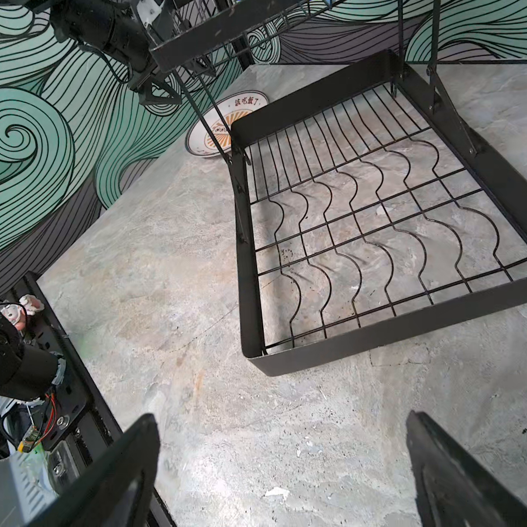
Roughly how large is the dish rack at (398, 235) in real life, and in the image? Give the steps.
Real size: about 31.3 cm
Opposite edges: (239, 306), (491, 145)
Size in the image = sqrt((491 - 239)^2 + (306 - 145)^2) = 299 px
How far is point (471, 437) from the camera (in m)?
0.239
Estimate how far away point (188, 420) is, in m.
0.333
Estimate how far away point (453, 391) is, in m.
0.260
